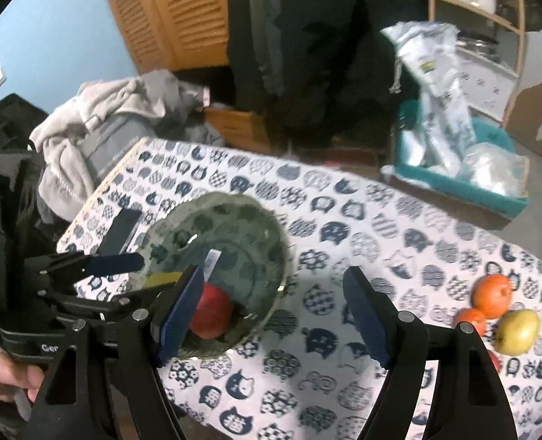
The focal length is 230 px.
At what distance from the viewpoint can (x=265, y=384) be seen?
8.04 inches

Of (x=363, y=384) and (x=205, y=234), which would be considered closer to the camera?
(x=363, y=384)

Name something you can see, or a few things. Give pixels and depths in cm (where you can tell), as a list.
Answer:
- teal tray [466, 189]: 33.3 cm
- red apple [212, 311]: 23.9 cm
- yellow-green apple [518, 331]

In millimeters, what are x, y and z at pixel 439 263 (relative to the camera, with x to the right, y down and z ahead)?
(235, 64, 256)

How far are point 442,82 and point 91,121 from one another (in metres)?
0.853

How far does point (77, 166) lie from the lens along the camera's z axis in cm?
41.7

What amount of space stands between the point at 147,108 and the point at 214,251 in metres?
0.522

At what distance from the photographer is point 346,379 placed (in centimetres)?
20.7

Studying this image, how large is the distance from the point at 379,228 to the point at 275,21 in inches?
18.57

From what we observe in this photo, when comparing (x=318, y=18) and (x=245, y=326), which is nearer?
(x=245, y=326)

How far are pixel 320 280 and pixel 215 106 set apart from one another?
897 mm

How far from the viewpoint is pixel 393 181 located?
0.432 metres

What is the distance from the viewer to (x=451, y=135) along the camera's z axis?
1.168ft

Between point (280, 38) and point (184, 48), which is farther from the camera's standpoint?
point (184, 48)

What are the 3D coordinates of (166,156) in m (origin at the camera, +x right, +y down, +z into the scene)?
(-0.249, -0.147, 0.494)

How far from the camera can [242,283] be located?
307mm

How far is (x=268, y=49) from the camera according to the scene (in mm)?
439

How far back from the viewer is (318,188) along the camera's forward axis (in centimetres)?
35.8
